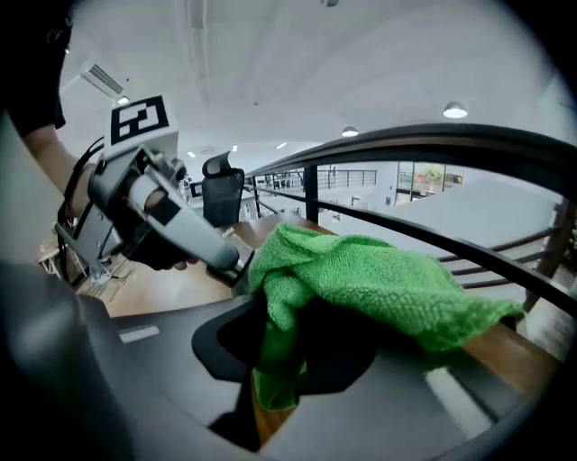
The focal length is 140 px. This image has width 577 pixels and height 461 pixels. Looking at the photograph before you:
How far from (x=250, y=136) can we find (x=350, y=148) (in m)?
5.88

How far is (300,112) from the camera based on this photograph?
13.724ft

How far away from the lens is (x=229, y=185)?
0.96 m

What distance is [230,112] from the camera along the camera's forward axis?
365.7 cm

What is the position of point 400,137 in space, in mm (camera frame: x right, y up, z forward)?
(241, 188, 209)

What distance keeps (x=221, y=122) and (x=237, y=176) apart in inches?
195.70

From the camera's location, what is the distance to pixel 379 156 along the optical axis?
11.16 inches

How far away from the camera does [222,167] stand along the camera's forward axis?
938mm

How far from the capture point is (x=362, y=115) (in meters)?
4.11

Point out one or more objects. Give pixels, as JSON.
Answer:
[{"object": "cloth", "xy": [361, 279]}]

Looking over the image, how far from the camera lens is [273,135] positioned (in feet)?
16.47

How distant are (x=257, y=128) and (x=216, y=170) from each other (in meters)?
4.89

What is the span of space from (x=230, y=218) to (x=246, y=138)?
5.42 meters

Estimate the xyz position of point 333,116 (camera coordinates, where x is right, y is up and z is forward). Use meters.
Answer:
(1.800, 4.312, 4.395)

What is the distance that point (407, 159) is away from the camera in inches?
8.92
